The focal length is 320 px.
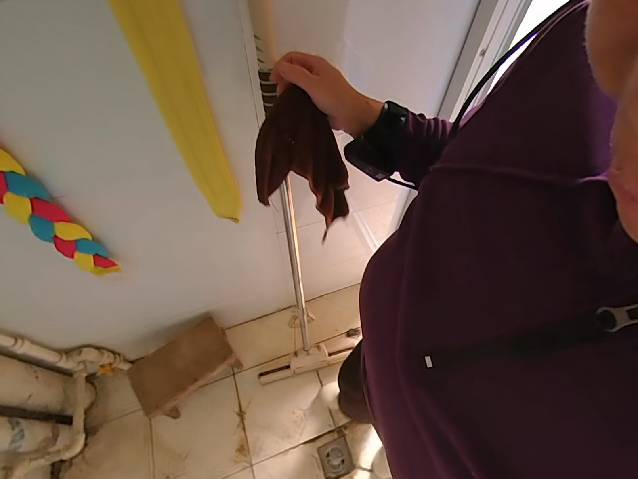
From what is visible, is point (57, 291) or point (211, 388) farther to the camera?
point (211, 388)

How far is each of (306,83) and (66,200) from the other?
53.8 cm

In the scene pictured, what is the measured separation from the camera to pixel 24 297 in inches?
31.97

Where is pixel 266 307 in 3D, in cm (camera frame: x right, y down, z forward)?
(-21.2, 27.3, 128.8)

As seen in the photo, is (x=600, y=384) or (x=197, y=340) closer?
(x=600, y=384)

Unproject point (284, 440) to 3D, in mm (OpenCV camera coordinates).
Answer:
(-120, 709, 1125)

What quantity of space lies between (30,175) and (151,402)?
0.752 m

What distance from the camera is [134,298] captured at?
96.8cm

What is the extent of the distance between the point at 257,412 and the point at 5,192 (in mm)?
1011

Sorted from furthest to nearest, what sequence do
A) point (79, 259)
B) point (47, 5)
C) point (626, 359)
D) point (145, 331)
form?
point (145, 331)
point (79, 259)
point (47, 5)
point (626, 359)

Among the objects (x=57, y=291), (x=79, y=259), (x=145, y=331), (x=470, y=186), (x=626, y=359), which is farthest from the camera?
(x=145, y=331)

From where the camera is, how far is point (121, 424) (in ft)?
3.726

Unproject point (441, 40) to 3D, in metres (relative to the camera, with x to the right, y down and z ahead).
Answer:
(0.246, -0.398, 0.623)

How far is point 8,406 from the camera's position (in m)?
0.892

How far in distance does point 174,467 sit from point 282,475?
1.181 ft

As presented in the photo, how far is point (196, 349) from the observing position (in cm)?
108.1

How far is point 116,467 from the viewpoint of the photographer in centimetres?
106.9

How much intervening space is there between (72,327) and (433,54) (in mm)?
1184

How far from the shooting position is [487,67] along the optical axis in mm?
640

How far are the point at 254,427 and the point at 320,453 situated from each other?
25.1 centimetres

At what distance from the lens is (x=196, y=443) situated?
3.635 ft

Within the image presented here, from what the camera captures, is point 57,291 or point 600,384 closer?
point 600,384

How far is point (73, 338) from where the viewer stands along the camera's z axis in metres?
0.972
